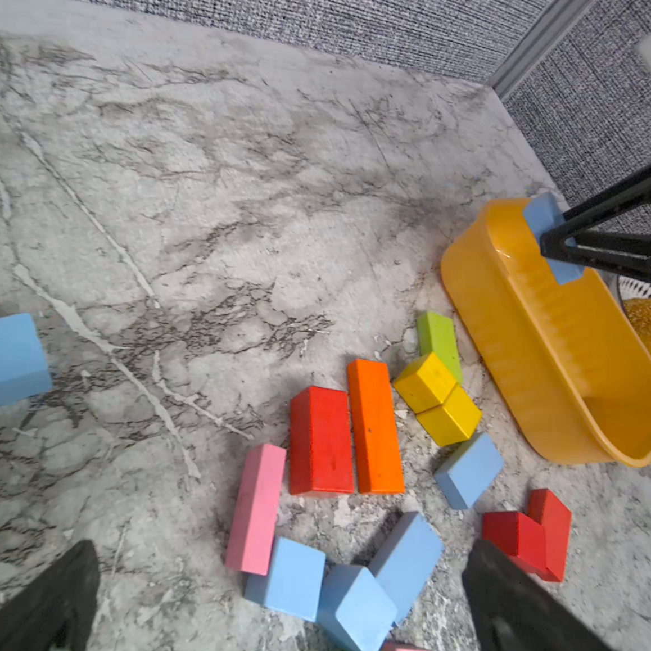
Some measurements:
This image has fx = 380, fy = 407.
Suppose the matte blue cube @ (3, 357) slid a tiny bit right within the picture. Would its on-screen distance from the red block @ (322, 462) grow?
Answer:
no
Drawing a vertical line through the matte blue cube @ (3, 357), how many of the red block @ (322, 462) and the matte blue cube @ (3, 357) lie strictly to its right in the picture: one or none?
Answer:
one
If this image were a map with north pointing down, which of the matte blue cube @ (3, 357) or the red block @ (322, 462) would lie further north?
Answer:
the red block
